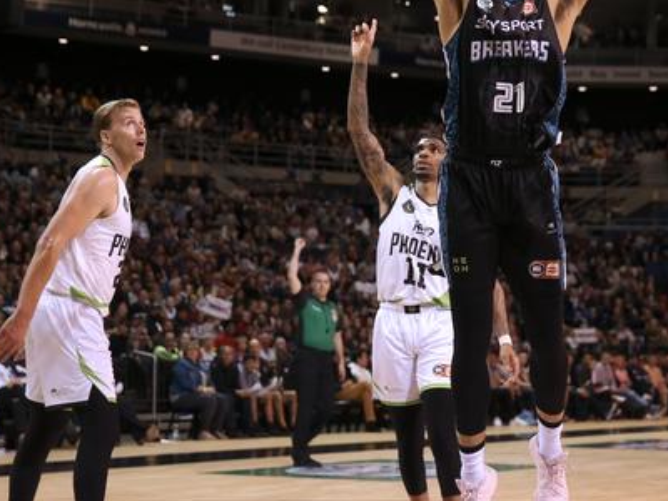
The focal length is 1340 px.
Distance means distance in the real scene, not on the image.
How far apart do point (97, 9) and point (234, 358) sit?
17.3 m

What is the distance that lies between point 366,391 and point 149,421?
10.7 feet

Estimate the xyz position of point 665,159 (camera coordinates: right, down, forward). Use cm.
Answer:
(919, -252, 3684)

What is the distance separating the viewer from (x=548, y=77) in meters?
5.01

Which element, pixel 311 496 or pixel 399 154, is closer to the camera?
pixel 311 496

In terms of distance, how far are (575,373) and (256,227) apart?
23.1 feet

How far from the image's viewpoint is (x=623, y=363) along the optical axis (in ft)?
78.0

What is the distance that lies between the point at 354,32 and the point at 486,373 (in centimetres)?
194

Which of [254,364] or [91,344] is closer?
[91,344]

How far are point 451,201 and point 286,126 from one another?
29.9m

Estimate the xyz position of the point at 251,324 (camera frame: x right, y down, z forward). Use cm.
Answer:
(-122, 109, 1976)

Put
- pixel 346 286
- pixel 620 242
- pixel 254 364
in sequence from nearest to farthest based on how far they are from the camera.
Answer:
1. pixel 254 364
2. pixel 346 286
3. pixel 620 242

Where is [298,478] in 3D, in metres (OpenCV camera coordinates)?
(-0.29, 1.88, 11.06)

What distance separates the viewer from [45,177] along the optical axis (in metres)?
24.5

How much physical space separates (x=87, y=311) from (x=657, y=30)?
37469 millimetres

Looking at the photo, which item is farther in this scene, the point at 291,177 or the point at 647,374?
the point at 291,177

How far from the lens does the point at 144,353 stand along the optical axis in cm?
1698

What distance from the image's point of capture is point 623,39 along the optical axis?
39572 millimetres

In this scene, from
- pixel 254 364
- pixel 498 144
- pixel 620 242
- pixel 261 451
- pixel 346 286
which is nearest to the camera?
pixel 498 144

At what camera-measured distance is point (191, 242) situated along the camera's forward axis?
2343 centimetres

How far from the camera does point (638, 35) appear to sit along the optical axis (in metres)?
39.6

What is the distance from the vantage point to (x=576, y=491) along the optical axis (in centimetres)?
982

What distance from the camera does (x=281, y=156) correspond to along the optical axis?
34.0 meters
